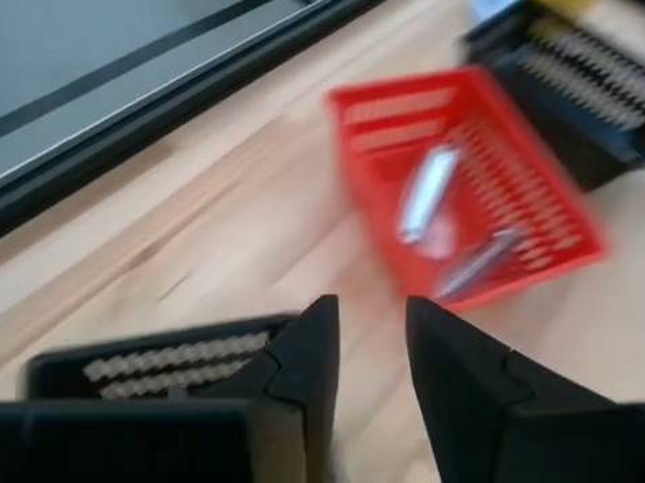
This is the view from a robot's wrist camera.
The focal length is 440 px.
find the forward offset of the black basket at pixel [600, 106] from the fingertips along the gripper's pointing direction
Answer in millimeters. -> 286 millimeters
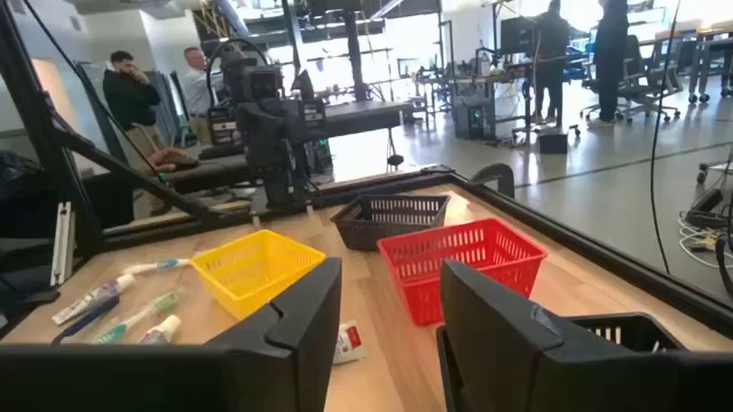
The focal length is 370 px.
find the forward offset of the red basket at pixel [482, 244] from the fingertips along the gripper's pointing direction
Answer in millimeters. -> 321 millimeters
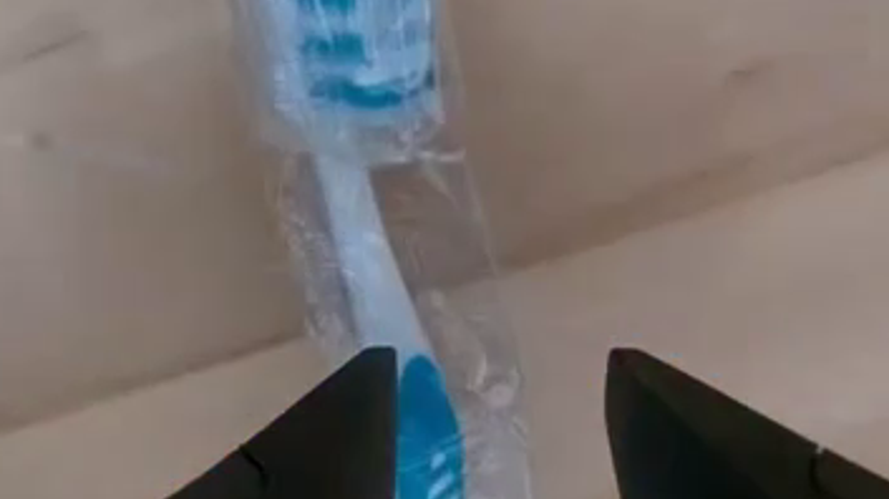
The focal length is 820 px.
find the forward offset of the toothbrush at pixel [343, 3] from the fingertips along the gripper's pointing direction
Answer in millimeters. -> 12 millimeters
